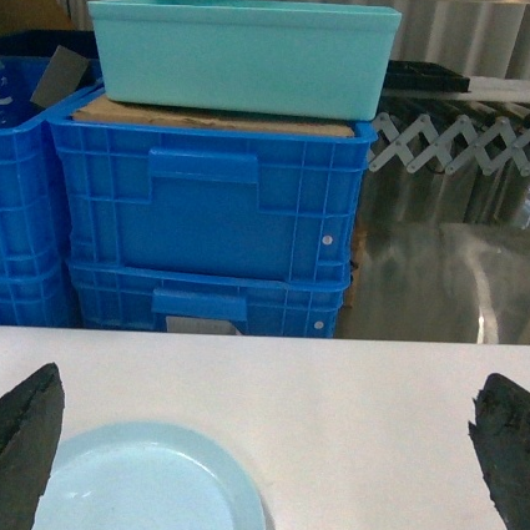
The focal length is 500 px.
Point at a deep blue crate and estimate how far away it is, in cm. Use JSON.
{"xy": [167, 198], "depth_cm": 50.3}
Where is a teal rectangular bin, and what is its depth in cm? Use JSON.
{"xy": [308, 60], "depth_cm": 49.3}
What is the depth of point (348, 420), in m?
0.435
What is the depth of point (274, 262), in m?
0.532
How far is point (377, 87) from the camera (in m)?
0.498
